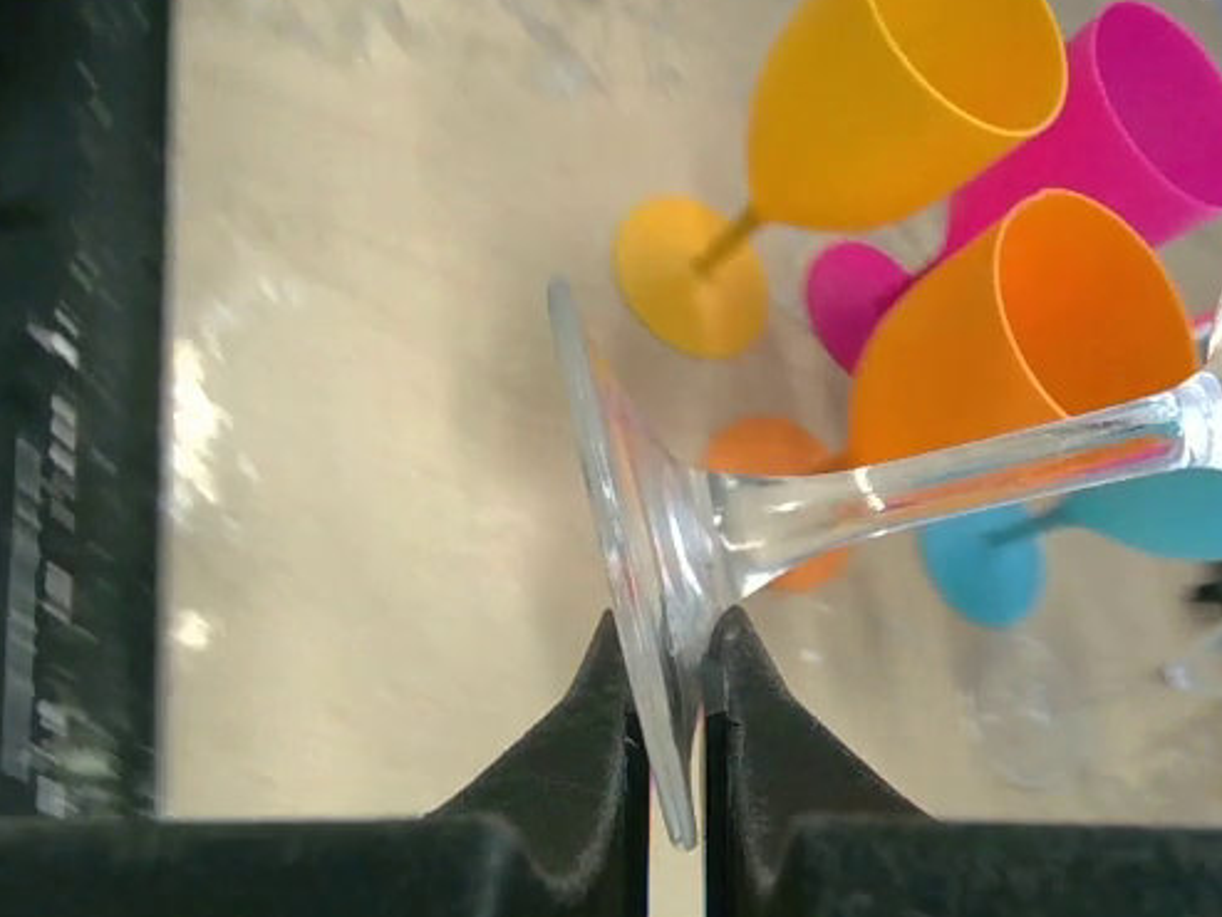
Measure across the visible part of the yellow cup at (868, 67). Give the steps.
Physical span: about 7.3 cm
Edges: (799, 11), (988, 163)
Span in the image = sqrt((988 - 799)^2 + (163 - 11)^2) = 243 px
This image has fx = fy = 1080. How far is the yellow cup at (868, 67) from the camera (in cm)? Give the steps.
Depth = focal length * physical span / span in the image = 1080 * 7.3 / 243 = 32.4 cm
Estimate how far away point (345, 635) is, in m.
0.336
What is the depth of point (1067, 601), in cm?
50.9
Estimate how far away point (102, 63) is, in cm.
35.2
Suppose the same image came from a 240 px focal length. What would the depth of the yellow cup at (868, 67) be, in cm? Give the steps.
Depth = focal length * physical span / span in the image = 240 * 7.3 / 243 = 7.2 cm
